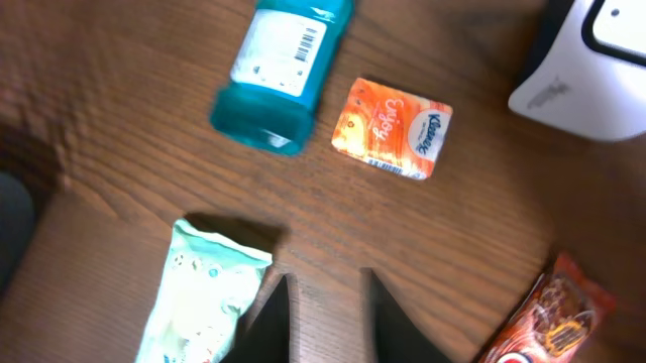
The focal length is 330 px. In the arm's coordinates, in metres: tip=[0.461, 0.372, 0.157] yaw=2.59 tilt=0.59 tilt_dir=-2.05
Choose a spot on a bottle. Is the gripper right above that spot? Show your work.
Bottle: at (265, 105)
Where the gripper would land: (331, 258)
Offset right in the picture: about -0.046 m
Offset up in the picture: about 0.109 m
Picture right, in the arm's axes = (cos(yaw), sin(yaw)) = (cos(2.59), sin(2.59)) = (-0.852, 0.524)
Picture up, in the arm's axes = (-sin(yaw), cos(yaw)) = (-0.524, -0.852)
Move = offset right * picture right + offset up * picture up = -0.046 * (-0.852, 0.524) + 0.109 * (-0.524, -0.852) = (-0.018, -0.117) m
New position = tip + move = (0.461, 0.372) + (-0.018, -0.117) = (0.443, 0.255) m
Distance to move = sqrt((-0.018)^2 + (-0.117)^2) = 0.118 m
Lined up (within 0.02 m)? 0.118 >= 0.02, so no
